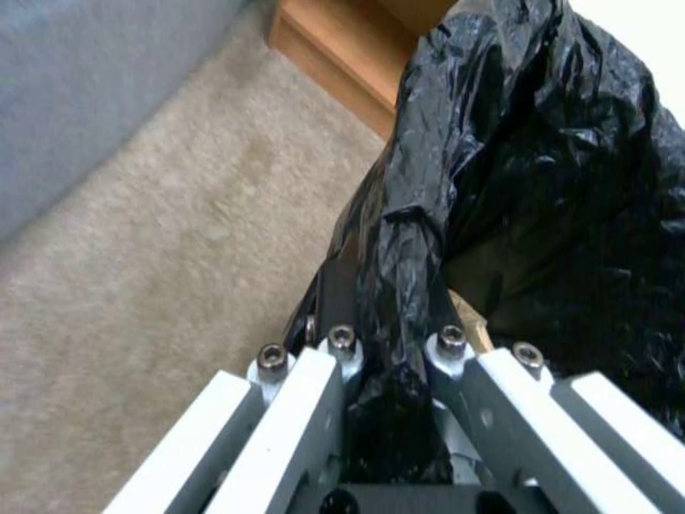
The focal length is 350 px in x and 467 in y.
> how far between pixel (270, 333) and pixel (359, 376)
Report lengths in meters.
0.354
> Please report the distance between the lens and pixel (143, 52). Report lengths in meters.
0.398
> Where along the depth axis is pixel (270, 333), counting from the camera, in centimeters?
43.1
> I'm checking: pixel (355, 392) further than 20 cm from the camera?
No.
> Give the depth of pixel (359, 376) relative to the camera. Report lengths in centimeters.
9.3
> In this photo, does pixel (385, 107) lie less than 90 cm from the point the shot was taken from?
Yes.
